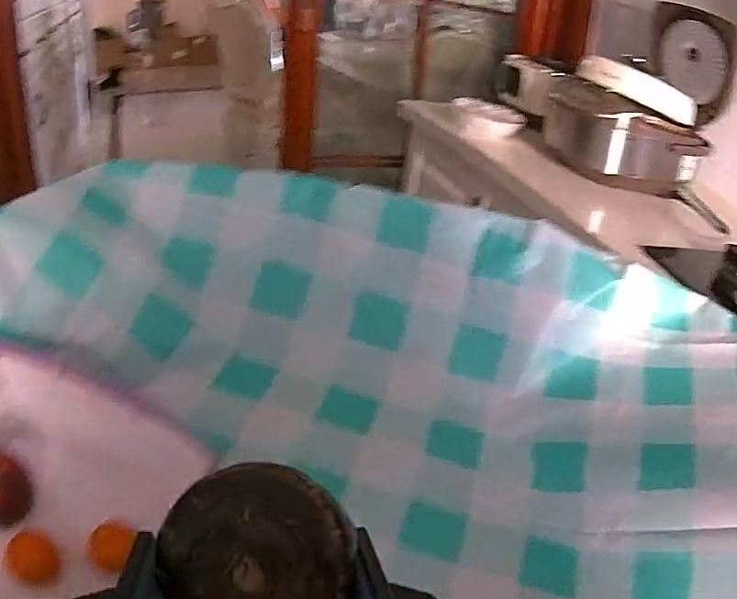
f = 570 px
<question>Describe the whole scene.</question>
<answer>A table covered in a green and white checked cloth fills most of the view, with two orange round items and a dark red one on a pale surface at the lower left. Behind it, a counter on the right holds a shiny metal pot-like appliance and a white bowl-like item. Reddish-brown wooden frames with glass stand in the background, and a dark rounded object sits at the bottom edge.</answer>
<question>Compute the depth of the surface at column 20, row 39 in camera coordinates.</question>
<answer>107.3 centimetres</answer>
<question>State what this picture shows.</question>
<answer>A dark rounded object at the bottom edge is in front of a table with a green and white checked cloth, with a kitchen-like counter behind it.</answer>
<question>Compare the depth of the surface at column 237, row 148 and the checked table at column 577, row 448. Which is farther?</question>
<answer>the surface at column 237, row 148</answer>
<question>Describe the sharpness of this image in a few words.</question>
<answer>Somewhat blurry and soft.</answer>
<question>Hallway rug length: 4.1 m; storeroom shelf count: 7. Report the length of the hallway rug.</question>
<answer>The hallway rug is 4.1 m long.</answer>
